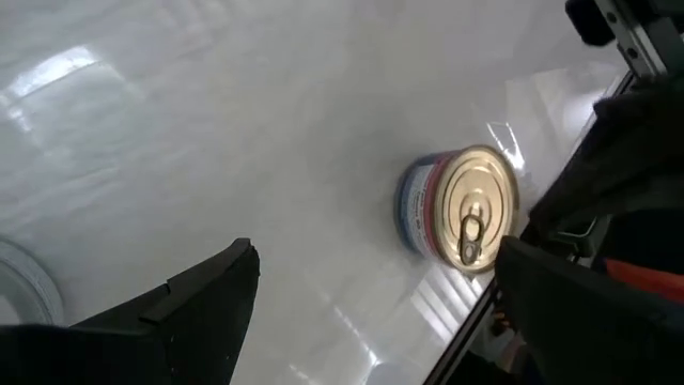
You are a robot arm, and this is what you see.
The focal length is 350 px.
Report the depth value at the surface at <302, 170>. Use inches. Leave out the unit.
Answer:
9.0
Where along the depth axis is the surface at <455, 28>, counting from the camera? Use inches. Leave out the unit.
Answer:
12.2
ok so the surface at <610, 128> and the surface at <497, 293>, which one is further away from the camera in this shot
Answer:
surface at <497, 293>
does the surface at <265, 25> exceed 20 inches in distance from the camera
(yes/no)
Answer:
no
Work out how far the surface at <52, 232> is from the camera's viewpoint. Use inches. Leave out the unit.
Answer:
6.2
